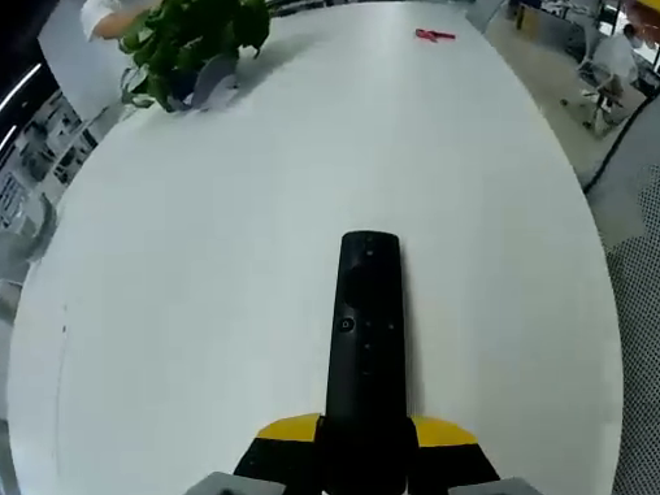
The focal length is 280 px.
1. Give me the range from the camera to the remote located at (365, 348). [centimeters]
11.7 cm
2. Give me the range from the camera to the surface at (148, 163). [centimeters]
33.5 cm
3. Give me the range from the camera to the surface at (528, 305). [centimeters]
14.1 cm
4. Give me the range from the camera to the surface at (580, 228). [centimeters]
15.4 cm
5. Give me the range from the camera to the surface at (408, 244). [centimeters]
18.1 cm
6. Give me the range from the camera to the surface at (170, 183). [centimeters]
28.6 cm
